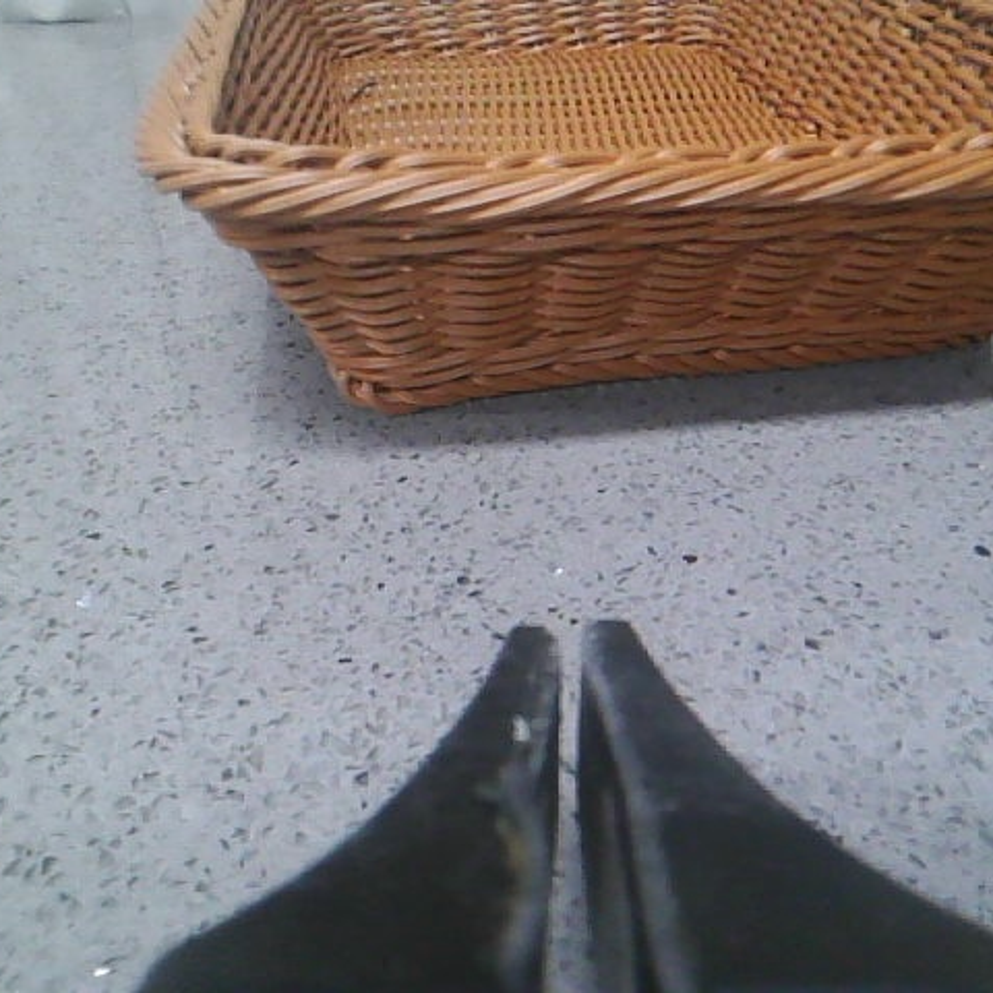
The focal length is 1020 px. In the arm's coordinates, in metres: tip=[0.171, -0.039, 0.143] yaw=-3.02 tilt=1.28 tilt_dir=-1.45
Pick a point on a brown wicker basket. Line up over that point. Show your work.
Brown wicker basket: pixel (493, 195)
Going straight down, the gripper lands at: (545, 928)
Gap right in the image: about -0.014 m
Gap up in the image: about 0.100 m
Image right, in the arm's axes = (cos(yaw), sin(yaw)) = (cos(-3.02), sin(-3.02)) = (-0.993, -0.121)
Image up, in the arm's axes = (-sin(yaw), cos(yaw)) = (0.121, -0.993)
Move = gap right * image right + gap up * image up = -0.014 * (-0.993, -0.121) + 0.100 * (0.121, -0.993) = (0.026, -0.098) m
Goal = tip + move = (0.171, -0.039) + (0.026, -0.098) = (0.197, -0.137) m
Length of the move = sqrt(0.026^2 + (-0.098)^2) = 0.101 m
Already lined up (within 0.02 m)? 0.101 >= 0.02, so no
